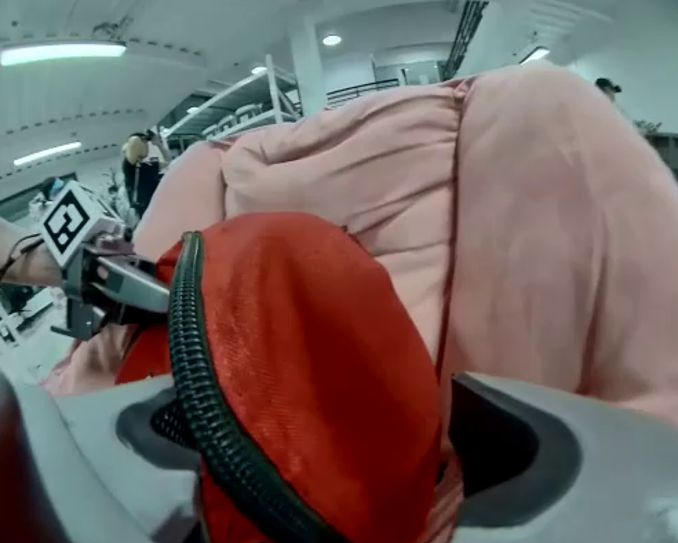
What's the range from the camera to the spot at column 298, row 178?
Answer:
About 23.9 cm.
How far into the scene is the spot at column 230, row 196, counting from the camera?
Answer:
Somewhere near 30.1 cm.
how far away is the spot at column 291, row 138 from the camera in this shot
Answer:
Roughly 24.7 cm from the viewpoint.
How do the spot at column 179, row 356 and the spot at column 250, row 106 compare, which is closer to the camera?
Answer:
The nearer one is the spot at column 179, row 356.
Which of these two is further from the camera: the spot at column 502, row 237, the spot at column 277, row 141?
Answer:
The spot at column 277, row 141, I'd say.
